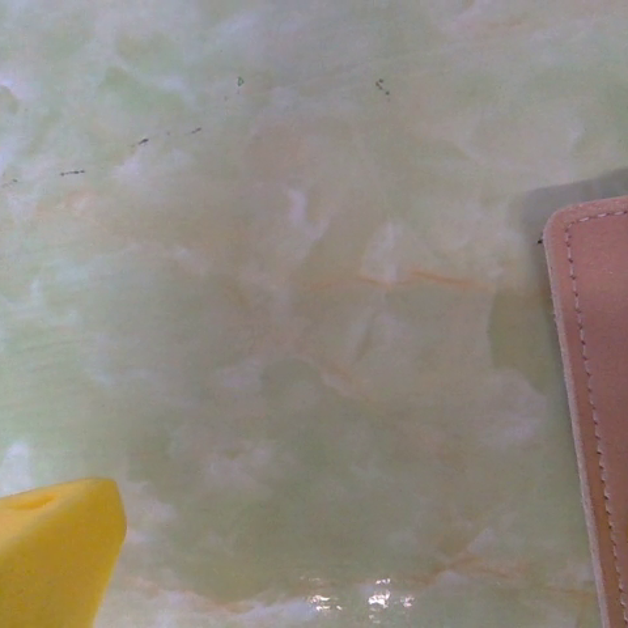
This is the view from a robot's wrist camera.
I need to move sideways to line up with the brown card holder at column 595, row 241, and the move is four centimetres to the right.
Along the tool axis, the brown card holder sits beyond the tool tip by two centimetres.
